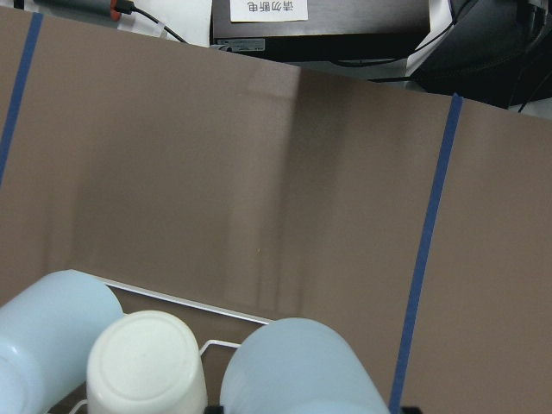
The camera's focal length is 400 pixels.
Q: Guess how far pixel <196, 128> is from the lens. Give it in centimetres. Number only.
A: 37.1
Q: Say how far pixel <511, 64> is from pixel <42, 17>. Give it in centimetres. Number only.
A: 48.7
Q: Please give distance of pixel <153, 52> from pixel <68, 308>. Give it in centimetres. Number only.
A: 24.4
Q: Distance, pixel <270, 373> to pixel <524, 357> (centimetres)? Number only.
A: 33.3
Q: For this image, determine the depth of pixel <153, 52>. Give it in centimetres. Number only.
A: 37.3
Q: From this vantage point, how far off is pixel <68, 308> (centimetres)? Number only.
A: 24.1
